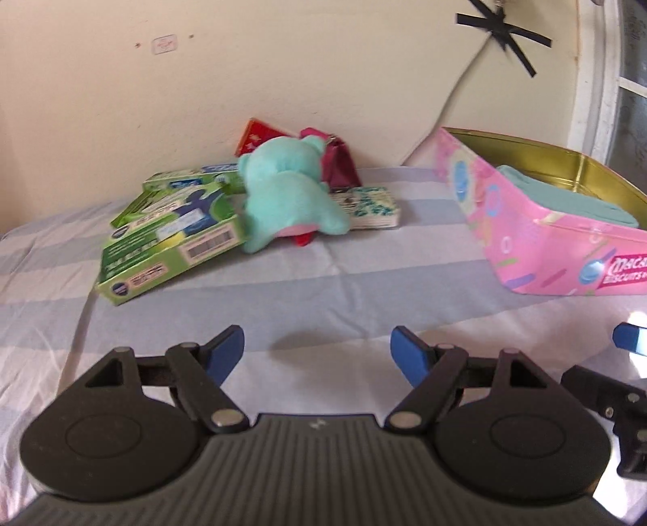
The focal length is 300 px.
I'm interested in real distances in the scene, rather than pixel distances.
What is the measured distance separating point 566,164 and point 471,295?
41.8cm

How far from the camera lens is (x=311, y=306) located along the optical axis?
7.70 inches

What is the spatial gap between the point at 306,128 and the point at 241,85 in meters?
0.104

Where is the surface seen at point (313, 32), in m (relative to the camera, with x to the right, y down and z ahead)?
(-0.003, -0.286, 0.303)

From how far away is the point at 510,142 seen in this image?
38.0cm

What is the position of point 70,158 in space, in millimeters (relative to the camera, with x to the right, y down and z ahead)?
(-370, -153, 323)

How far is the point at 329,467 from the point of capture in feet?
0.150

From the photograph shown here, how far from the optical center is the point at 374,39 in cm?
31.6

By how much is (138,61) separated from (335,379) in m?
0.419

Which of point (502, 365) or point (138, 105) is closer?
point (502, 365)

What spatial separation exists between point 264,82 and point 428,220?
26.2 cm

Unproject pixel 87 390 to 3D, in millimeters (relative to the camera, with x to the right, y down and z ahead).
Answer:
(-60, 35, 57)

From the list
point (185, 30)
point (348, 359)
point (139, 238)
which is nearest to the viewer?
point (348, 359)

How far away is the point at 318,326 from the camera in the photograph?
181mm

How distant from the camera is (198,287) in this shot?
0.213 metres

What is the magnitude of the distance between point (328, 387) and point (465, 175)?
0.260m

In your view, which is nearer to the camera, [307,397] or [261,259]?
[307,397]

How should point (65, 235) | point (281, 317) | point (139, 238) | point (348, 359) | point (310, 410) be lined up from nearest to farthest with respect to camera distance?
point (310, 410)
point (348, 359)
point (281, 317)
point (139, 238)
point (65, 235)

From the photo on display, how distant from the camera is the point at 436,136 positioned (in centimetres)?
41.2

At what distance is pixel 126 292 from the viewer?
19.1cm

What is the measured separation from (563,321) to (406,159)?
33.6 centimetres

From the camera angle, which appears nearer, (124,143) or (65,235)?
(65,235)

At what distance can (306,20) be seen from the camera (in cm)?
29.1
